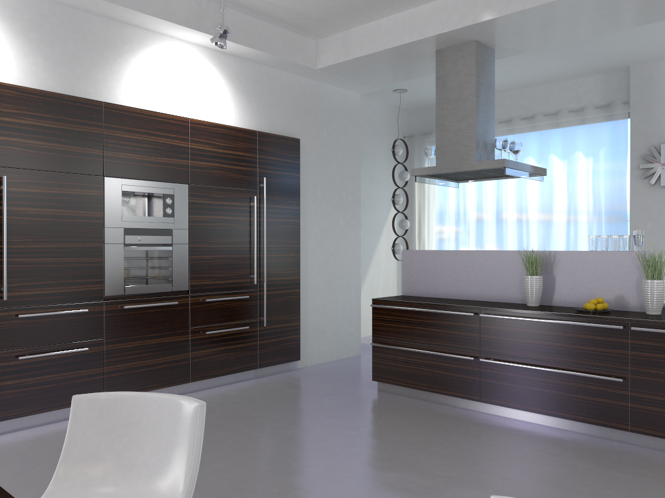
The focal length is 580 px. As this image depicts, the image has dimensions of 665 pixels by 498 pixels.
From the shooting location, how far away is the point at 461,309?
15.5 ft

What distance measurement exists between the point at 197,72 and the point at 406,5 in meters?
2.00

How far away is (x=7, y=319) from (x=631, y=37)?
6327 mm

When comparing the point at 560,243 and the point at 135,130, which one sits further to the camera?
the point at 560,243

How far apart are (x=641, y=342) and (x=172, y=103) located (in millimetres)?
4183

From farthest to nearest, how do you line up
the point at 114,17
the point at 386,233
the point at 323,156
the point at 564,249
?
the point at 386,233 → the point at 564,249 → the point at 323,156 → the point at 114,17

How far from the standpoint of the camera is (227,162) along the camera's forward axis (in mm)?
5533

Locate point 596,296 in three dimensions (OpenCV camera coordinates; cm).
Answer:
(204, 37, 446)

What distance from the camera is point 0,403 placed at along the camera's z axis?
4082 mm

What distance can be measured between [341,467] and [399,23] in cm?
393

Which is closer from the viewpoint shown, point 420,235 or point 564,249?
point 564,249

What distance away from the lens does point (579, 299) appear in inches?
179

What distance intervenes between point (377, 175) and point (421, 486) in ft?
19.8

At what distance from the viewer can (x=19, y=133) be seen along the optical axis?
4166 millimetres

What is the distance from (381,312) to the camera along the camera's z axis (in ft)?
17.3

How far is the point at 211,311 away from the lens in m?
5.40

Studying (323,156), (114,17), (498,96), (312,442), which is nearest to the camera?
(312,442)

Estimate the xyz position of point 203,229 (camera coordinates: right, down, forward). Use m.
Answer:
(-1.19, -0.18, 5.33)

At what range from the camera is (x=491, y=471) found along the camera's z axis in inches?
135

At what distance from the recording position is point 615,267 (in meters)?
4.37

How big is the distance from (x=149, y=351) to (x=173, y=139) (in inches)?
72.8

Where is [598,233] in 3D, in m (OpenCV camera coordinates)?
(3.33, -0.20, 7.26)

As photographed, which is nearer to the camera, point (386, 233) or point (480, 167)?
point (480, 167)
